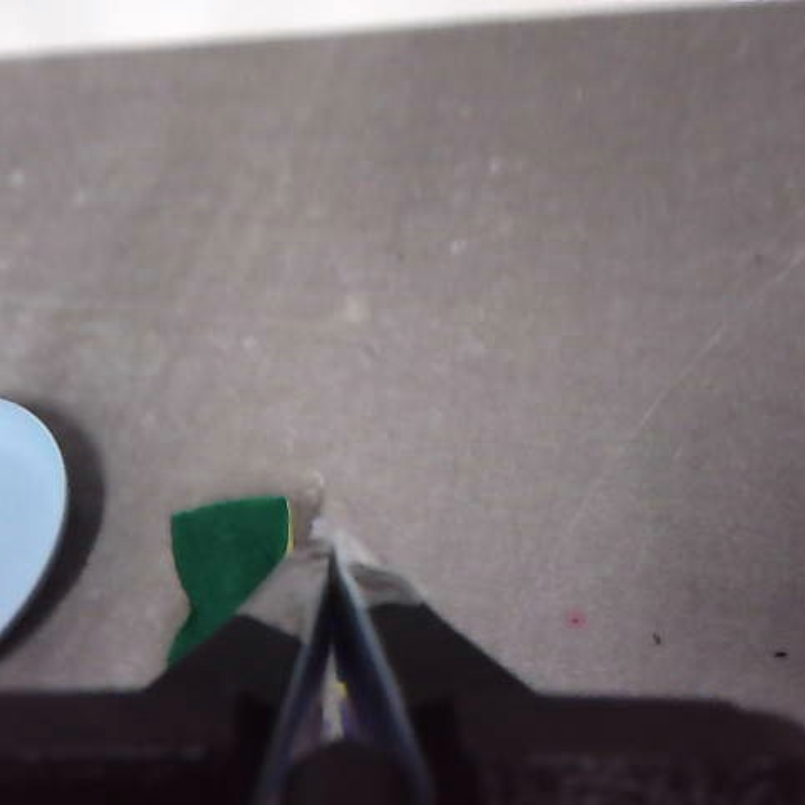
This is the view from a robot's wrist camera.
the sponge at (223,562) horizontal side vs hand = left
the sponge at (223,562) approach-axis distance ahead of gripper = 8.7in
